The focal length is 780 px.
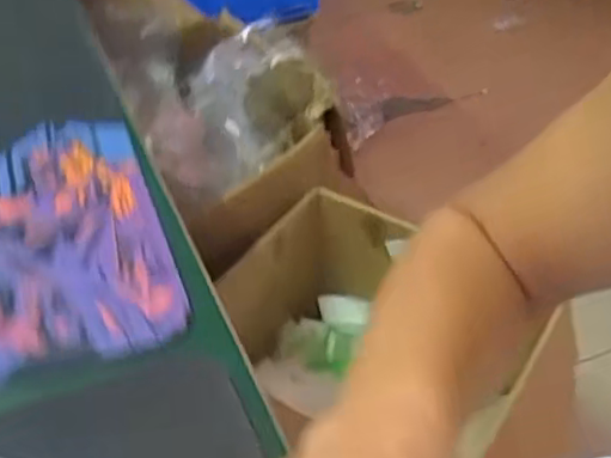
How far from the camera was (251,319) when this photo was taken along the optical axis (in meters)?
1.060

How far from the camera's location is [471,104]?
1.872 m

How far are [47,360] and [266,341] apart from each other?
67.3 cm

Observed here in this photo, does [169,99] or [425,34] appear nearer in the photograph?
[169,99]

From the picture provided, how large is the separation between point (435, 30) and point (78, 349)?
74.66 inches

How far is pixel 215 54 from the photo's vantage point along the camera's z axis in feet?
3.665

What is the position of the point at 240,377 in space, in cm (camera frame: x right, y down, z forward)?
(-3.7, 8.5, 44.6)

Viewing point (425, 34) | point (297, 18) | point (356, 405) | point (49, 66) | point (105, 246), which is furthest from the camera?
point (425, 34)

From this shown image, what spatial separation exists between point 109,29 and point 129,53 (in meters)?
0.046

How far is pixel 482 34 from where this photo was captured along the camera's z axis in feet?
6.810

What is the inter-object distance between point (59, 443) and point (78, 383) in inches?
1.50

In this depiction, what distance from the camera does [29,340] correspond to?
45.1 centimetres

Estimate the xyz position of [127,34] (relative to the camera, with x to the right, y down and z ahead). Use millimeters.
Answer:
(-254, -278, 1098)

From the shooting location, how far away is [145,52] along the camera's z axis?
3.613 ft

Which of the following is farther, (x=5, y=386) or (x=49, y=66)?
(x=49, y=66)

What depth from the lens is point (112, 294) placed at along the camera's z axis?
1.585ft

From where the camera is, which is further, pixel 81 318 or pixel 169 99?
pixel 169 99

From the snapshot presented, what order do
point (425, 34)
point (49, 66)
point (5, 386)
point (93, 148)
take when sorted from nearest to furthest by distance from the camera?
point (5, 386), point (93, 148), point (49, 66), point (425, 34)

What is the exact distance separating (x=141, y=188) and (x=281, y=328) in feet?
1.908

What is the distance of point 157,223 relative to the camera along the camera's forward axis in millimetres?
530

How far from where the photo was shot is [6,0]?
3.794ft

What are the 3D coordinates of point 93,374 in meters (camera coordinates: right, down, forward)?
(-0.122, 0.084, 0.442)

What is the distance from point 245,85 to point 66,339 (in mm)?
751
